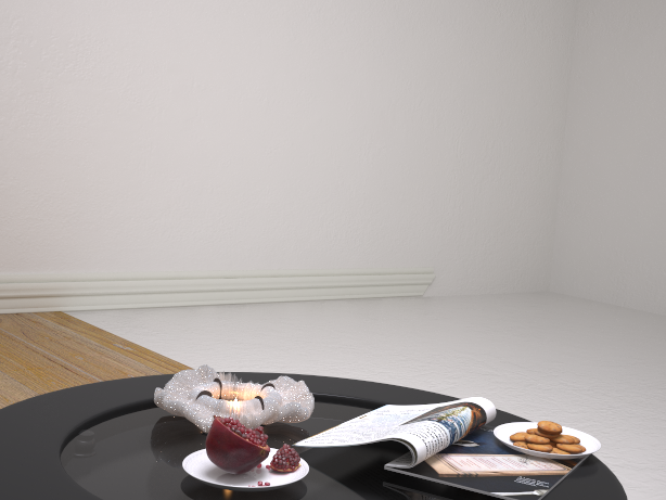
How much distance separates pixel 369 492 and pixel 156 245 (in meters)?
3.79

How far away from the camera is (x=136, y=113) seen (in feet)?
15.7

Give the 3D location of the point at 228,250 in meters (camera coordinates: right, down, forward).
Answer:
(-0.56, 0.00, 5.21)

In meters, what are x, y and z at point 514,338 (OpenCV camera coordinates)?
(0.94, 0.46, 4.96)

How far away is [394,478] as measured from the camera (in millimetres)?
1347

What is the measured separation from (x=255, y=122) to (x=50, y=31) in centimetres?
119

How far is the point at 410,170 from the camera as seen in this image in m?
5.96

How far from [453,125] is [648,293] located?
1.74 meters

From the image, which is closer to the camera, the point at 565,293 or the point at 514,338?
the point at 514,338

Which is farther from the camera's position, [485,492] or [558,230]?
[558,230]

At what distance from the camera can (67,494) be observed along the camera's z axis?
119cm

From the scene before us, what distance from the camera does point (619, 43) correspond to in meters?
6.50

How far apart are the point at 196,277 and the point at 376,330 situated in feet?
3.24

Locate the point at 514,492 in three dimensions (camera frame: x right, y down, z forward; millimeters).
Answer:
(243, 323, 1284)

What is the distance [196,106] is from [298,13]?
2.70 feet

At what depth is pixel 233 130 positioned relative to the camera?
5.13m

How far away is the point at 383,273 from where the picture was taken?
5.92 meters

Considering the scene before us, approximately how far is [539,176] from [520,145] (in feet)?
1.04

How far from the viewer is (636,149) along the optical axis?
640cm

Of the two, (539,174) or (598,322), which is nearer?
(598,322)

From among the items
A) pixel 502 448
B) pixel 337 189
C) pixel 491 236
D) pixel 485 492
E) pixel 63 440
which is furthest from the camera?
pixel 491 236

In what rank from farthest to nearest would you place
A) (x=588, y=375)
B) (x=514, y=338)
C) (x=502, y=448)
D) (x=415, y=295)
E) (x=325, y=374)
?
(x=415, y=295)
(x=514, y=338)
(x=588, y=375)
(x=325, y=374)
(x=502, y=448)

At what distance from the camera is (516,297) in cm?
651
